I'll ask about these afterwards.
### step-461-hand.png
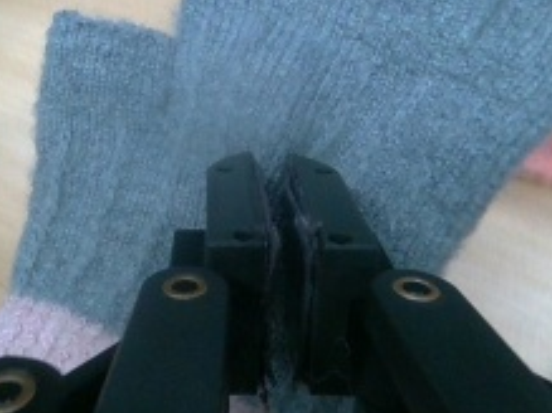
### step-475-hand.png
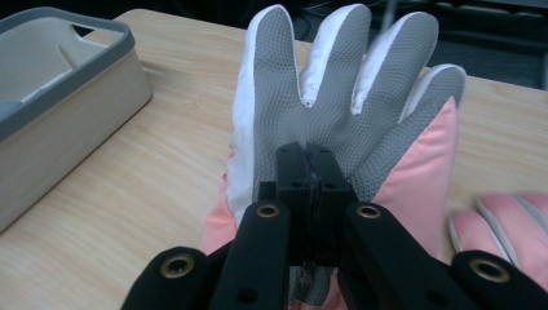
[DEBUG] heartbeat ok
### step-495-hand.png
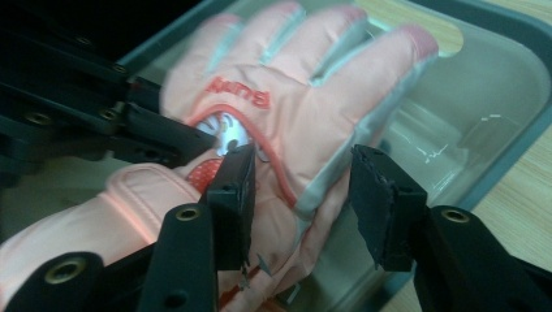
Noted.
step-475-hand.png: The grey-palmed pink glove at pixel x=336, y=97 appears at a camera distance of 13.8cm.
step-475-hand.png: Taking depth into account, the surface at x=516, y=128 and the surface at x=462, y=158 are 7.8cm apart.
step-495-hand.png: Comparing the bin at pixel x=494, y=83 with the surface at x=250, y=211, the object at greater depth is the bin at pixel x=494, y=83.
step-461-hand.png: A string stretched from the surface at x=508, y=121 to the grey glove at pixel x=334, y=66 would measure 3.5cm.
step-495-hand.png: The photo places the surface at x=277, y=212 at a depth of 10.5cm.
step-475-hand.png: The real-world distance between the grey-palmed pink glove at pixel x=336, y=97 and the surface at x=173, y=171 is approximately 20.8cm.
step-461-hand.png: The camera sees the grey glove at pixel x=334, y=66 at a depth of 11.6cm.
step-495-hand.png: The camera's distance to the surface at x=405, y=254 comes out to 7.6cm.
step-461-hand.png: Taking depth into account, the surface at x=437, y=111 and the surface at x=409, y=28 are 1.9cm apart.
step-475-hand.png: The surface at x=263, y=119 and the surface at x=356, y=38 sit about 7.2cm from each other.
